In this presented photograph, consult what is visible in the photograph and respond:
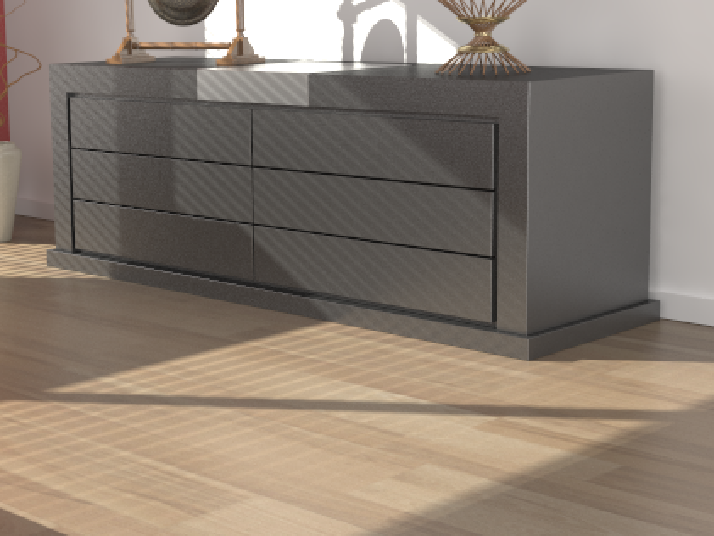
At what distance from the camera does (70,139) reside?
436 centimetres

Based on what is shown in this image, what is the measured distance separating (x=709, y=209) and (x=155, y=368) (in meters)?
1.37

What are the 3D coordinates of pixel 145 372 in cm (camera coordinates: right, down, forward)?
(-46, 23, 323)

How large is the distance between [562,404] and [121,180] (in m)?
1.69

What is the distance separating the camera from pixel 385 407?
117 inches

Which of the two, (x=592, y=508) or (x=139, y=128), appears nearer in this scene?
(x=592, y=508)

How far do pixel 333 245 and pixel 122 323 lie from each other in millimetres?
557

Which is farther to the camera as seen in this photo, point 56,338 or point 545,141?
point 56,338

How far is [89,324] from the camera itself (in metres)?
3.69

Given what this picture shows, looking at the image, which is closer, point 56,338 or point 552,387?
point 552,387

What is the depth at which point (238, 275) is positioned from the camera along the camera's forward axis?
155 inches

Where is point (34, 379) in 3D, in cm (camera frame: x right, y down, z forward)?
(-69, 24, 318)

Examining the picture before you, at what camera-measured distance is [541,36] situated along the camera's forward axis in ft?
12.8

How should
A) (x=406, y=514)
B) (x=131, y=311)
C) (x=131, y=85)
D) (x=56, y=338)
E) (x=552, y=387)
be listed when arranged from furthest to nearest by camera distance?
(x=131, y=85) > (x=131, y=311) > (x=56, y=338) > (x=552, y=387) > (x=406, y=514)

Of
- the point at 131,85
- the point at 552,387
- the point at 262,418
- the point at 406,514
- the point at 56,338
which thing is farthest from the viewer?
the point at 131,85

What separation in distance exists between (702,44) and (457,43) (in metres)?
0.72

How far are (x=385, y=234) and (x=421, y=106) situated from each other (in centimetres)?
33

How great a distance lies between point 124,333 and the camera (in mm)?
3599

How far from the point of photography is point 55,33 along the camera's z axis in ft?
17.1

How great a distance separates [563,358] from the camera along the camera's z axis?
11.0ft

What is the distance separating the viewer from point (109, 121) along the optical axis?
4.21m

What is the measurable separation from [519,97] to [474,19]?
35cm

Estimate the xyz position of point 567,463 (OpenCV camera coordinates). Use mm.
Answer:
(357, 335, 2639)
